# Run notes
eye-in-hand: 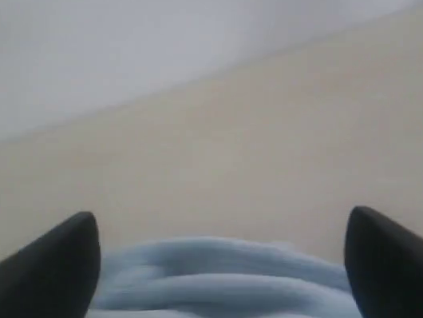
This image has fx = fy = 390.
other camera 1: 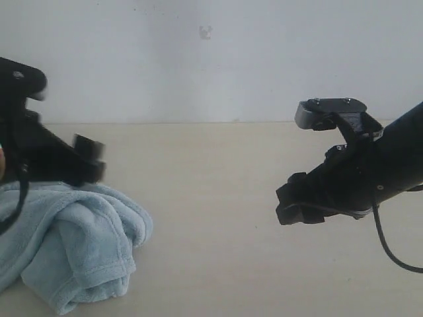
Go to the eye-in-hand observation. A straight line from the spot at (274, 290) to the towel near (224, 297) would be 41 millimetres long.
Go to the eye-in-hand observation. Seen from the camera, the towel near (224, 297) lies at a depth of 320 millimetres.
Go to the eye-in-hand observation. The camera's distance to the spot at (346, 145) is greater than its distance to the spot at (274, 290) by 73 millimetres.
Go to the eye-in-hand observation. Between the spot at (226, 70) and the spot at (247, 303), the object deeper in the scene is the spot at (226, 70).
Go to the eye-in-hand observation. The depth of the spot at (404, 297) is 89 millimetres.
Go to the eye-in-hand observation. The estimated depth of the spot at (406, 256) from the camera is 88 millimetres.
